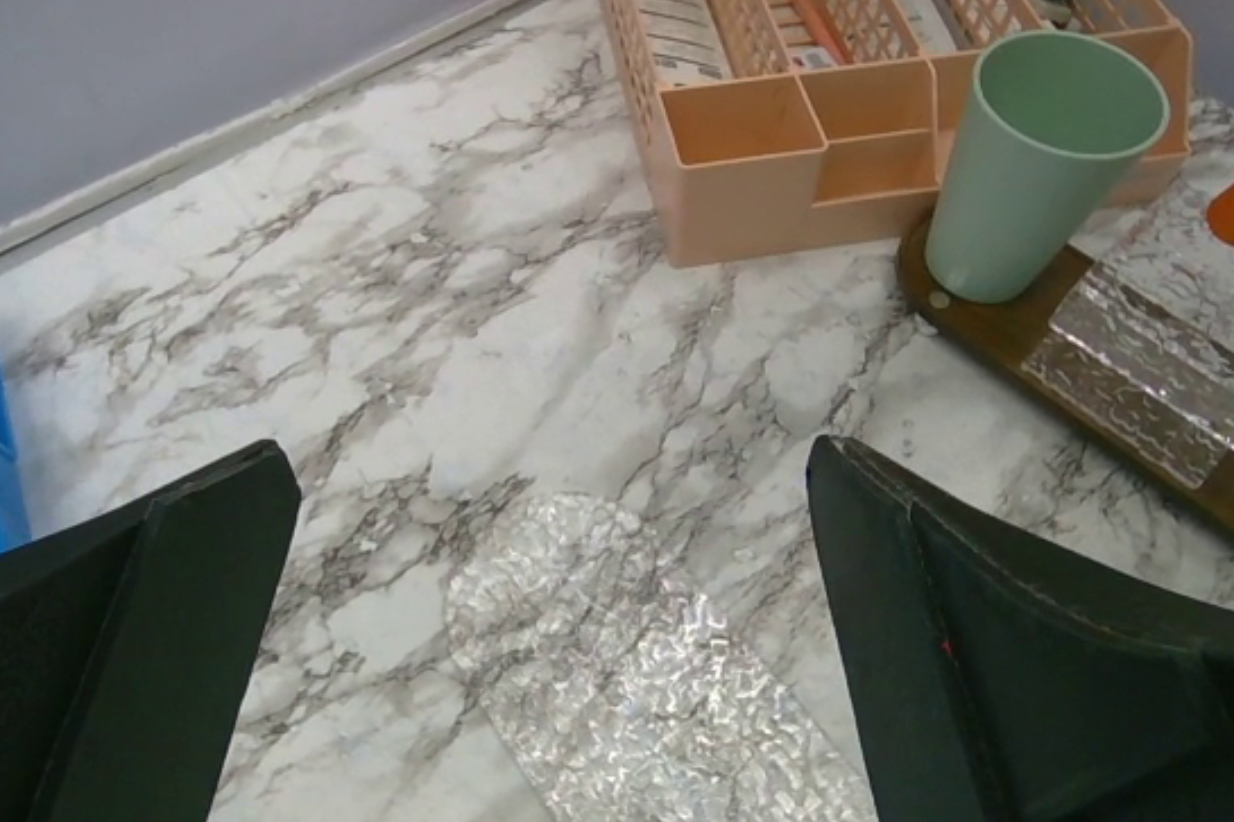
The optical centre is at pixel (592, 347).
**Question:** In the camera's frame, with x forward, y left, z up, what is the (x, y, z) position of the green cup in metres?
**Answer:** (0.452, -0.243, 0.122)

